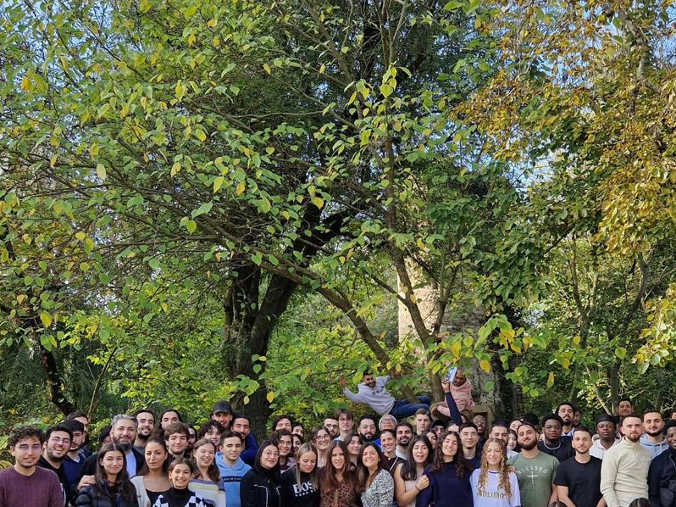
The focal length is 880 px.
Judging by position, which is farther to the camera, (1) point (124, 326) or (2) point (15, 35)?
(1) point (124, 326)

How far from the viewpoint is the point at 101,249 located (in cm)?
1009

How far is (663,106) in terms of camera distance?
26.6 ft

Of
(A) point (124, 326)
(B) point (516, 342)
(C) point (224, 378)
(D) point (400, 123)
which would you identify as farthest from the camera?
(C) point (224, 378)

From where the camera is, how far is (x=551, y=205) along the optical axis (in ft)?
35.0

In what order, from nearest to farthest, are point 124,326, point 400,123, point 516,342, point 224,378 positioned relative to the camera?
point 516,342 → point 400,123 → point 124,326 → point 224,378

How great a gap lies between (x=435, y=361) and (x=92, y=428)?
8925 mm

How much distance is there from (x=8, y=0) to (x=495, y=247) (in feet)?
19.5

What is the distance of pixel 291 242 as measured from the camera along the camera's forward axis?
32.2 ft

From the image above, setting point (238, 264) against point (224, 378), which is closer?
point (238, 264)

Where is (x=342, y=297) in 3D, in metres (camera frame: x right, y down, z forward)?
(0.06, 0.55, 10.89)

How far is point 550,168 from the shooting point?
452 inches

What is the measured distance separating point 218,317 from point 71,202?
730cm

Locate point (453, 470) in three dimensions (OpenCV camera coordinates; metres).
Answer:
(1.02, 1.93, 7.60)

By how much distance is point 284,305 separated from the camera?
588 inches

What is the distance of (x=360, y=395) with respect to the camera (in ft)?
38.9

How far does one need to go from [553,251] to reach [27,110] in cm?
621

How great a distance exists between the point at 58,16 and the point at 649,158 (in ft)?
19.8

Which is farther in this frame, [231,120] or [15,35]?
[231,120]

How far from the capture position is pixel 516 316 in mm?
12132

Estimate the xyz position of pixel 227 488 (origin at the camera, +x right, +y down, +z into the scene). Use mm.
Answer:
(-926, 1973, 7292)

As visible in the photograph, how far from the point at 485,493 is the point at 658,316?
2234mm

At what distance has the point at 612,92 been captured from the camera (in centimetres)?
933
